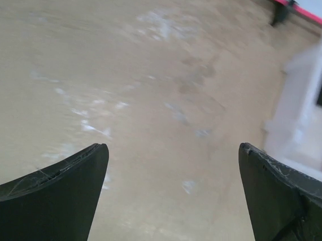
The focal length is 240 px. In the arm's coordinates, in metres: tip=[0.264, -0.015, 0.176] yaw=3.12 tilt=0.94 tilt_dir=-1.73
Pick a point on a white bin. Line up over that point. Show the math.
White bin: at (303, 117)
Going straight down, the gripper lands at: (152, 140)
Gap right in the picture ≈ 0.158 m
Gap up in the picture ≈ 0.027 m
Picture right, in the arm's axes = (cos(yaw), sin(yaw)) = (cos(3.12), sin(3.12)) = (-1.000, 0.022)
Picture up, in the arm's axes = (-sin(yaw), cos(yaw)) = (-0.022, -1.000)
Move = gap right × picture right + gap up × picture up = 0.158 × (-1.000, 0.022) + 0.027 × (-0.022, -1.000) = (-0.159, -0.024) m
Target = tip + move = (0.264, -0.015) + (-0.159, -0.024) = (0.105, -0.039) m
Distance to move = √((-0.159)² + (-0.024)²) = 0.161 m
Lined up before moving (within 0.02 m)? 0.161 ≥ 0.02, so no
